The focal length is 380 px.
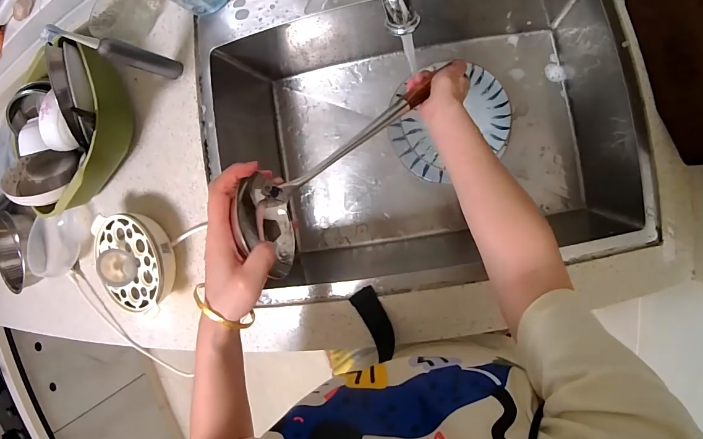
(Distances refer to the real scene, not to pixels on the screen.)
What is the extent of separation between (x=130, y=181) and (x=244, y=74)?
0.859 feet

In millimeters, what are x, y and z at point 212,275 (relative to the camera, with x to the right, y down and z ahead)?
(-114, 46, 296)

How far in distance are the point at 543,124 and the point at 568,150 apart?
0.07 metres

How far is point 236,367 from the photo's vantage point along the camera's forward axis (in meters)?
0.34

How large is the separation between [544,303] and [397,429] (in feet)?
0.51

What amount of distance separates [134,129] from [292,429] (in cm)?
51.0

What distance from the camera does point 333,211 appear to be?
27.51 inches

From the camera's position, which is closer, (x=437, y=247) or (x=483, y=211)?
(x=483, y=211)

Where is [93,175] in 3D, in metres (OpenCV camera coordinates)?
(-0.392, -0.059, 0.480)

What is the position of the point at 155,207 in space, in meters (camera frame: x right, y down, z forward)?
(-0.312, -0.015, 0.549)

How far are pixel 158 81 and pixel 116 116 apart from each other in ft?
0.32

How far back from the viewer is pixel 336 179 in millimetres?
697

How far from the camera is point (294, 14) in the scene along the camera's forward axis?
0.47 meters

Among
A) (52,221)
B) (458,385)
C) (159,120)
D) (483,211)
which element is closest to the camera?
(458,385)

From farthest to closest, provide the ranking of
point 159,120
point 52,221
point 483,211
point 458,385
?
point 52,221
point 159,120
point 483,211
point 458,385

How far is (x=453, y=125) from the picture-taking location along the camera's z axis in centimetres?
38.7

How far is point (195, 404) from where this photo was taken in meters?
0.32

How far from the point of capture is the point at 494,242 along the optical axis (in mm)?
328

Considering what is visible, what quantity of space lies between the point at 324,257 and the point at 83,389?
5.207 feet

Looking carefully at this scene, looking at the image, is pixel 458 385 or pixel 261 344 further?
pixel 261 344

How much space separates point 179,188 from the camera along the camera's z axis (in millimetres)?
525

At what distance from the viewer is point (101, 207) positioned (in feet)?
1.95
